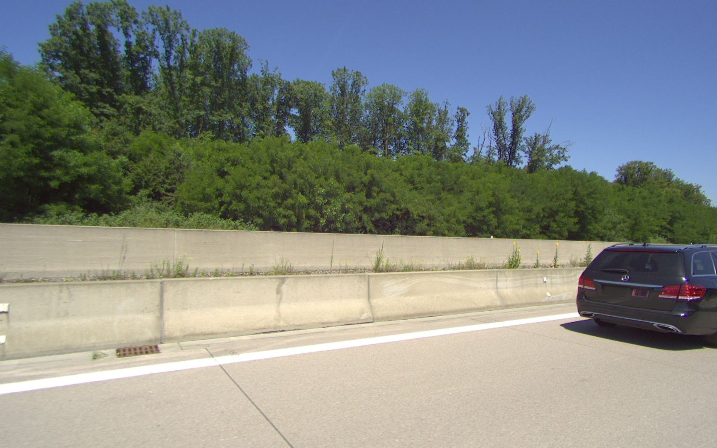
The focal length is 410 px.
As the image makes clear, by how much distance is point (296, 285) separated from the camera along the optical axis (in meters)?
6.79

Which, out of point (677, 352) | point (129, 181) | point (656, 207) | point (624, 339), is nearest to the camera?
point (624, 339)

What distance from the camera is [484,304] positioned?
9.00 m

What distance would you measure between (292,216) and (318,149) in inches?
463

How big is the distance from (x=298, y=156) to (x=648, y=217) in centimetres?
5616

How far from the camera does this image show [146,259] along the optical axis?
7.62m

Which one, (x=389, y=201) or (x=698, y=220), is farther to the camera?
(x=698, y=220)

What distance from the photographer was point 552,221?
159 feet

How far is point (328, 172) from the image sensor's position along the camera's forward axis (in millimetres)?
34533

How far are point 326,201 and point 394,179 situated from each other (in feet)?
38.3

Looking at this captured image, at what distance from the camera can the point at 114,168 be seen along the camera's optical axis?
2964 centimetres

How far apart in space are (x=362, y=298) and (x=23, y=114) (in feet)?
88.1

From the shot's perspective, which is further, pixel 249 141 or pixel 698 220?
pixel 698 220

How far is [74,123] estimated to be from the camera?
27.1 m

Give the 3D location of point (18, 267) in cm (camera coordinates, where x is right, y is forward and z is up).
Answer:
(-563, 659, -68)

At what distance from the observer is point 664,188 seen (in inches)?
3142

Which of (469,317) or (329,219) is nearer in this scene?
(469,317)

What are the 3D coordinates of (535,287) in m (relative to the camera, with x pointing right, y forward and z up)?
(2.30, 5.41, -0.80)

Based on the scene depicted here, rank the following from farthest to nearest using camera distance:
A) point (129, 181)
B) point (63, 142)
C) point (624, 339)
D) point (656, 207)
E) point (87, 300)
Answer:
point (656, 207) → point (129, 181) → point (63, 142) → point (87, 300) → point (624, 339)

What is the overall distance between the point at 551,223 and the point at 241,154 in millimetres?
35792

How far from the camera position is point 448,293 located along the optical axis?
8.63 metres

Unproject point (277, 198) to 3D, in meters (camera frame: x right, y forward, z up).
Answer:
(-6.09, 30.50, 1.81)

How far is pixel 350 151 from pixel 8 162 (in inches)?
1072
